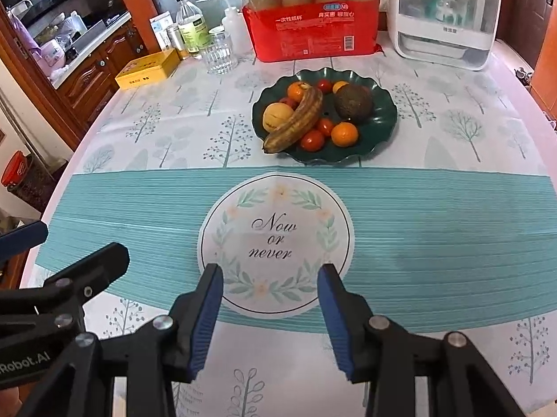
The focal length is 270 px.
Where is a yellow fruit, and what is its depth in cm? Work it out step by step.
Location: (277, 113)
Edge pixels: (263, 127), (286, 104)
Size in the image = sqrt((286 - 263)^2 + (127 - 104)^2) = 33 px
Actual size: about 5.0 cm
Depth = focal length * actual size / size in the image = 270 * 5.0 / 33 = 40.9 cm
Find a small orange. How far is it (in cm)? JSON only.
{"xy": [344, 135], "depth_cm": 36.8}
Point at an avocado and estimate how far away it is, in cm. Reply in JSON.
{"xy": [353, 99], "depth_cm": 37.4}
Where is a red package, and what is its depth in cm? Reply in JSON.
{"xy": [341, 25], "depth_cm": 47.3}
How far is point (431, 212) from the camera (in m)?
0.316
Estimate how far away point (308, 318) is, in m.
0.281
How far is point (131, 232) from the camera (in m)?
0.392
